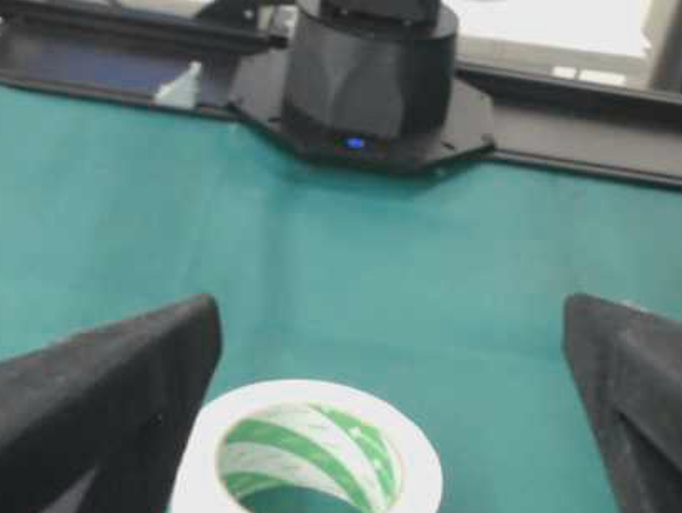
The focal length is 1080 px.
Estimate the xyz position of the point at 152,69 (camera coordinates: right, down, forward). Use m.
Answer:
(-0.160, -0.159, 0.938)

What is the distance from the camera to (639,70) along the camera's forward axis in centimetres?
132.3

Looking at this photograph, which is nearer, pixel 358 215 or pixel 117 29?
pixel 358 215

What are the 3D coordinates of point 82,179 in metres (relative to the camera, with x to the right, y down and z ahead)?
(-0.176, -0.053, 0.751)

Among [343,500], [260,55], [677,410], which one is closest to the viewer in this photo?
[677,410]

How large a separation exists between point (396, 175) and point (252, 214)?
0.12 m

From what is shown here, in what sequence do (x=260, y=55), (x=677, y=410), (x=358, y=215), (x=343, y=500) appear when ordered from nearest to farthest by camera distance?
(x=677, y=410) < (x=343, y=500) < (x=358, y=215) < (x=260, y=55)

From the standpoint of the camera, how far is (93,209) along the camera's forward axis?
71.5cm

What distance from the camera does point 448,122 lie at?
845 millimetres

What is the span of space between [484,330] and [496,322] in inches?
0.53

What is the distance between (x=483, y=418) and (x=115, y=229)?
277mm

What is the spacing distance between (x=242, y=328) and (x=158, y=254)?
0.10m

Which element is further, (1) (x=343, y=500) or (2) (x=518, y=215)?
(2) (x=518, y=215)

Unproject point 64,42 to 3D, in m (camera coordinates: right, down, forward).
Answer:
(-0.243, -0.188, 0.975)

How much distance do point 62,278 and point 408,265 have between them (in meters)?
0.21

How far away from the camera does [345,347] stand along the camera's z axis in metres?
0.60

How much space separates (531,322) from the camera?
0.64m

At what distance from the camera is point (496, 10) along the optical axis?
1.41 meters

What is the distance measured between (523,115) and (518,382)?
388 mm

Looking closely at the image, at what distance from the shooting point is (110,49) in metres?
0.97

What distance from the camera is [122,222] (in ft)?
2.31

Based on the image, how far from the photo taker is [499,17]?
1392 mm

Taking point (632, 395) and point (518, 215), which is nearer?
point (632, 395)
